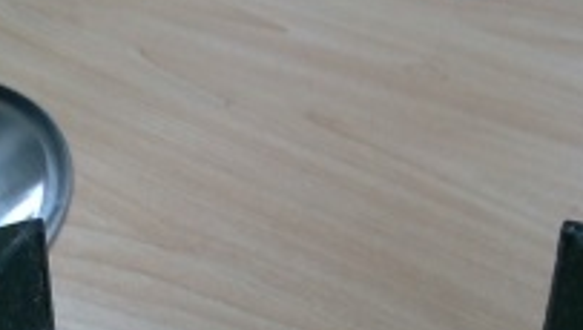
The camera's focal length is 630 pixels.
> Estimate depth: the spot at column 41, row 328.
8.9 cm
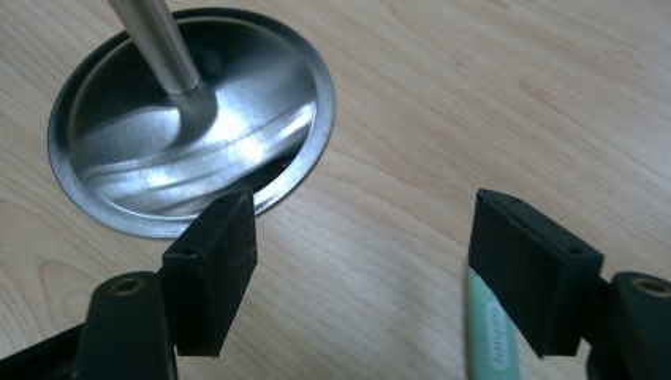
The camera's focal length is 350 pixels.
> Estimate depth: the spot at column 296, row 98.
18.2 cm
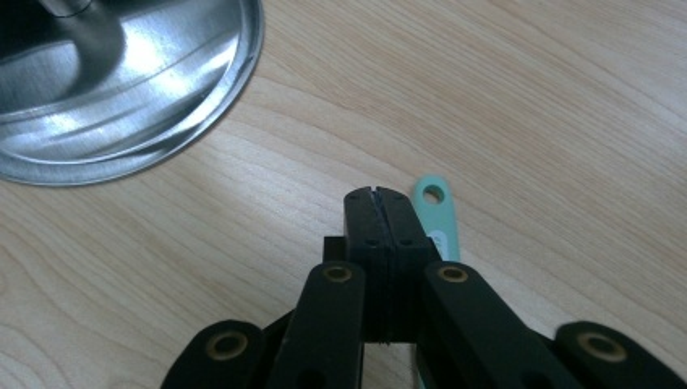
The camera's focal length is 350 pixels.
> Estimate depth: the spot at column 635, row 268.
13.0 cm
